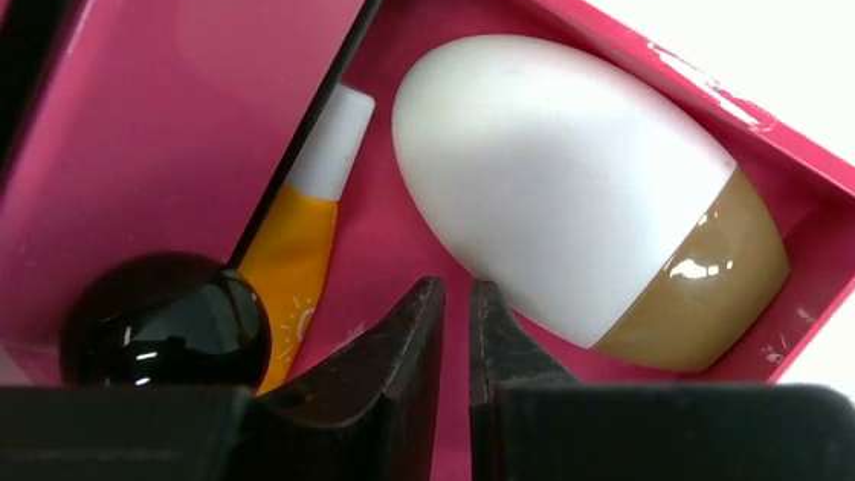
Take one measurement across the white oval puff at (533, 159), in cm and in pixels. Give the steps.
Actual span: about 9.5 cm
Edges: (414, 67), (748, 326)
Span in the image = sqrt((748 - 414)^2 + (326 - 67)^2) = 423 px
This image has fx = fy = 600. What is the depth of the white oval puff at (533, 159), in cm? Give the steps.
Depth = focal length * actual span / span in the image = 600 * 9.5 / 423 = 13.5 cm
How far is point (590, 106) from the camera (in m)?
0.12
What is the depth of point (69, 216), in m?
0.08
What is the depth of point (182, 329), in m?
0.09
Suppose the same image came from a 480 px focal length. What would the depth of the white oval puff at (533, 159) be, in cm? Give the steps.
Depth = focal length * actual span / span in the image = 480 * 9.5 / 423 = 10.8 cm
